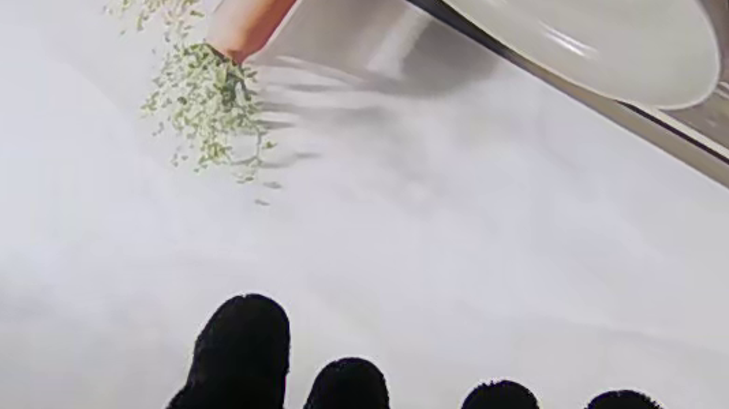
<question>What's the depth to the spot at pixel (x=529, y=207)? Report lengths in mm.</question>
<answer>about 655 mm</answer>
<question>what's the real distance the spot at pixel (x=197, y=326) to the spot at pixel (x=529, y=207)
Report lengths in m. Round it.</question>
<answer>about 0.33 m</answer>
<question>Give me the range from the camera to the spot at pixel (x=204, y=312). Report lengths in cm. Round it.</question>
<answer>about 73 cm</answer>
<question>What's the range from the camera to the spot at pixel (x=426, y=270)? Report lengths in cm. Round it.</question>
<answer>about 67 cm</answer>
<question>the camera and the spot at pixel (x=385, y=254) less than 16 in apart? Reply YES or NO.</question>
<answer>NO</answer>
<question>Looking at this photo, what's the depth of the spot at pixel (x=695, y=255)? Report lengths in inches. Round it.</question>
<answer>about 24 in</answer>
